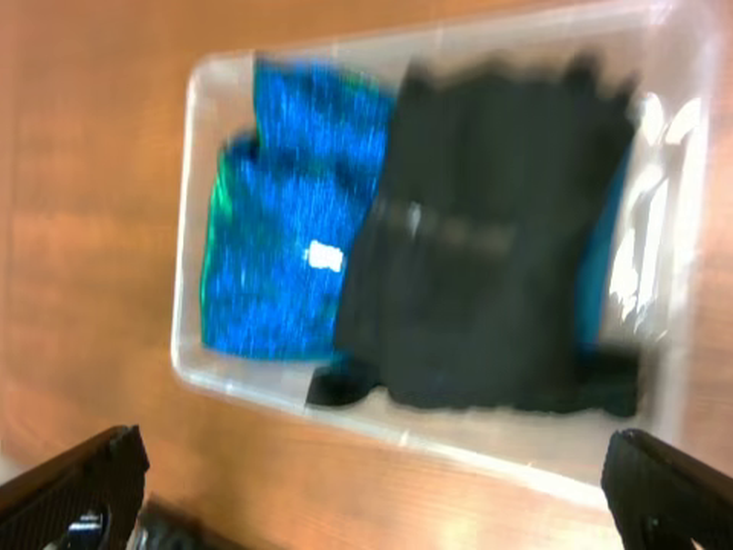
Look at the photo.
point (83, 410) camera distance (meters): 0.75
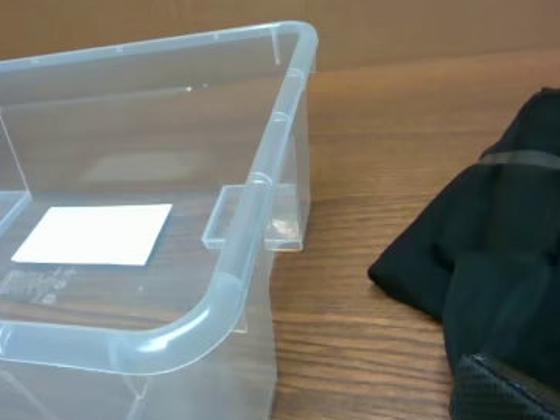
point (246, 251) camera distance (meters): 0.18
